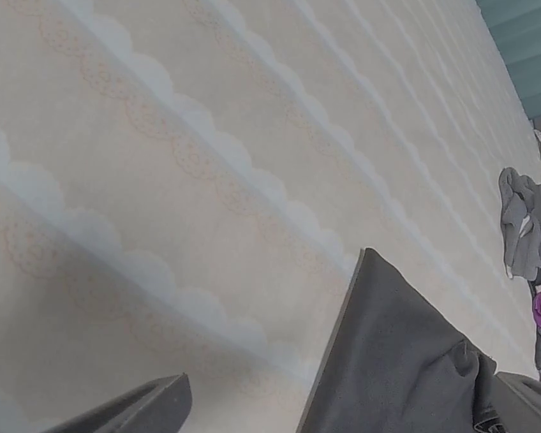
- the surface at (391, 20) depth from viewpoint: 343 millimetres.
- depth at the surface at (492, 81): 689 millimetres.
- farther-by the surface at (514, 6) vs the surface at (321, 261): 817 millimetres.
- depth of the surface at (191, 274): 154 millimetres.
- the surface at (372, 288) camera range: 214 millimetres.
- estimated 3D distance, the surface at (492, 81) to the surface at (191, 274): 882 millimetres.
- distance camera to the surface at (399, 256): 259 millimetres.
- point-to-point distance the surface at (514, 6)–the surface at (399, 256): 1515 millimetres.
